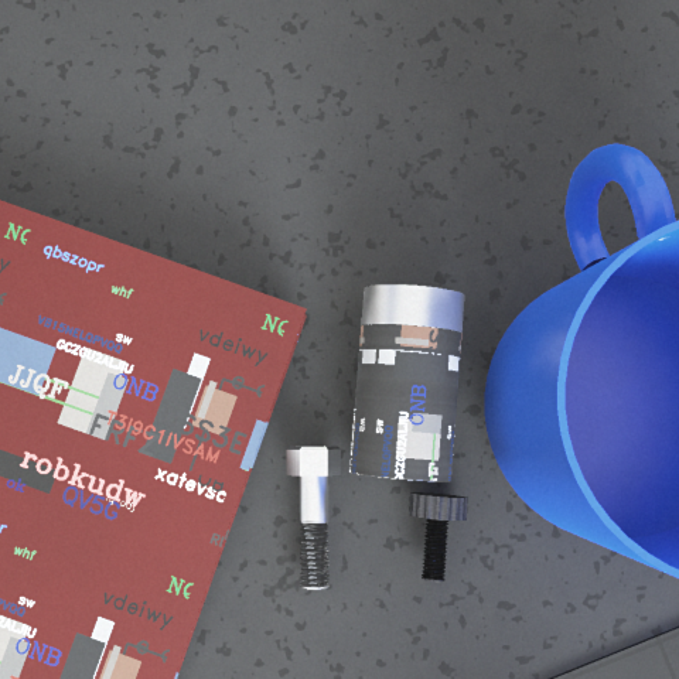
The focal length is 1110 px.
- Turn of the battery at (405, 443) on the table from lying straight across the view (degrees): 85 deg
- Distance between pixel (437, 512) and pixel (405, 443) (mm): 29 mm
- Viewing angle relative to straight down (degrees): 4 deg
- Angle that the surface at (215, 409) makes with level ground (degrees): 0 deg
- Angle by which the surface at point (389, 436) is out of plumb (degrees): 70 deg
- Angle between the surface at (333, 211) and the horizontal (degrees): 0 deg
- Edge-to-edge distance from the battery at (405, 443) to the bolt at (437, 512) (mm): 5 mm
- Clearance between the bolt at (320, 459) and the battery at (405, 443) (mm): 4 mm
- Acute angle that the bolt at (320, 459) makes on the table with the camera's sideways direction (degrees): 89 deg
